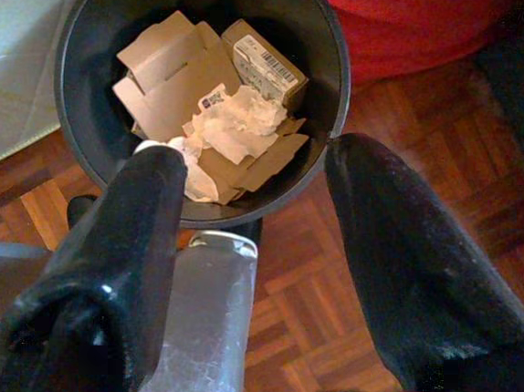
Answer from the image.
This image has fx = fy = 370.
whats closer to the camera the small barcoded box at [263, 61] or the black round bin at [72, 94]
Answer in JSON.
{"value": "black round bin"}
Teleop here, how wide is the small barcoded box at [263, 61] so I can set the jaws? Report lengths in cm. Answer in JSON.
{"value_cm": 6}
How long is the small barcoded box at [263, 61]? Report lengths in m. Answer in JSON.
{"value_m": 0.13}
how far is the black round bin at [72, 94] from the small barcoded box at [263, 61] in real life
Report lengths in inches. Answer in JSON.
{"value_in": 9}
